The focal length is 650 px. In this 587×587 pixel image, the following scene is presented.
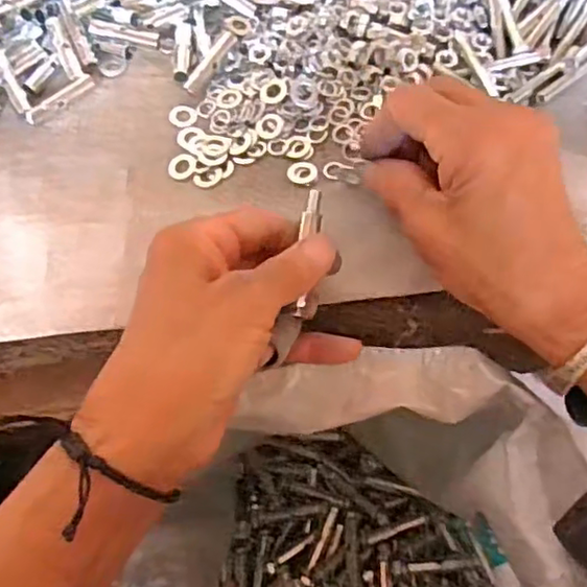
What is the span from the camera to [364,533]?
467 mm

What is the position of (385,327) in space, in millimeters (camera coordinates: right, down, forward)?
(46, 16, 327)

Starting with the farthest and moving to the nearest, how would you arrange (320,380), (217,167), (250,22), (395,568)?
(395,568), (250,22), (217,167), (320,380)

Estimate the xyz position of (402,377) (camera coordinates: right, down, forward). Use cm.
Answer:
(5.1, 3.8, 30.5)

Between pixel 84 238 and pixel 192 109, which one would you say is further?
pixel 192 109

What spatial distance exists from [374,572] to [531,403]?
21.5 centimetres

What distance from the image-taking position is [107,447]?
0.727 feet

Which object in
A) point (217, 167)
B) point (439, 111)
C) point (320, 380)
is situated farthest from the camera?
point (217, 167)

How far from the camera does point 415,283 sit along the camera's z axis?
323 mm

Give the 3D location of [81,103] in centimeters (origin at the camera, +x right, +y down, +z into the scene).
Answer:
(-12.2, -11.0, 37.1)

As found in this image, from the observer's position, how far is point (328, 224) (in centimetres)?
33.2

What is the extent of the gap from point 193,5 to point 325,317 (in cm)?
21.4

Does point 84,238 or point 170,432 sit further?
point 84,238

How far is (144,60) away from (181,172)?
86 millimetres

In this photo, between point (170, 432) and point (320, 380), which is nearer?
point (170, 432)

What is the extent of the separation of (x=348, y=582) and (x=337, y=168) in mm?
279

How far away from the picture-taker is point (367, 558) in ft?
1.502

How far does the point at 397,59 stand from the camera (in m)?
0.359

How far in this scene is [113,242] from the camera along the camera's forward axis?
329 millimetres

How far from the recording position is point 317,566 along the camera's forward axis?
461mm

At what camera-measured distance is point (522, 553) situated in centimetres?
29.0

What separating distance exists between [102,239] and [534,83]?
0.817 ft

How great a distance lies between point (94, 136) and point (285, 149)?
0.355 feet
